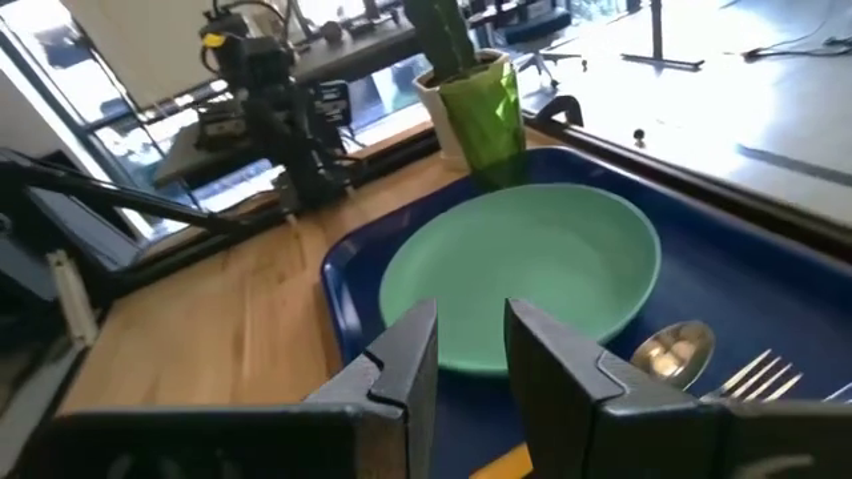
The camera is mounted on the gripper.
the spoon sideways correction: Right 0.152 meters
up-down alignment to the spoon, tool frame: Down 0.119 meters
the fork at x=738, y=385 offset from the fingertips along pointing direction: 0.137 meters
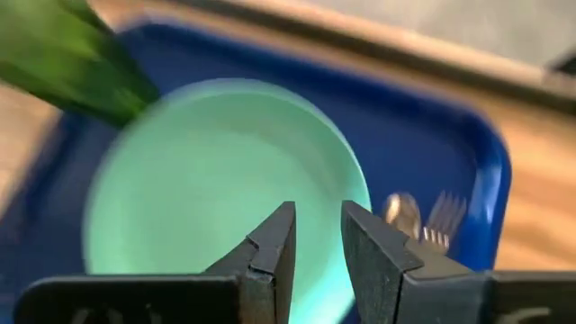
the fork at x=448, y=210 sideways correction: Right 0.144 meters
the fork at x=448, y=210 offset from the fingertips along pointing direction: 0.157 meters
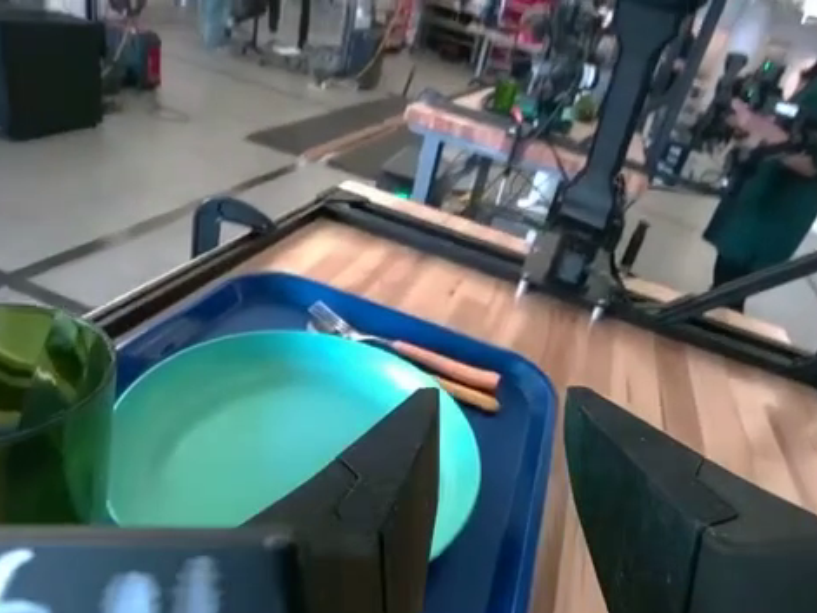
the plate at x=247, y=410 sideways correction: Left 0.175 meters
the green cup at x=4, y=365 offset from the fingertips along pointing direction: 0.132 meters
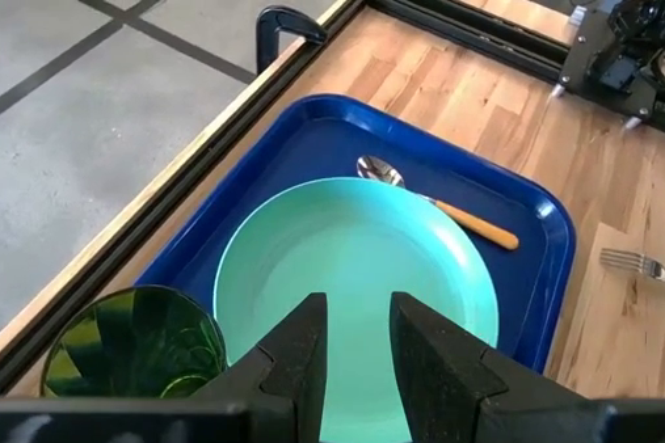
the green cup sideways correction: Left 0.132 meters
the plate at x=345, y=237 offset from the fingertips along pointing direction: 0.316 meters
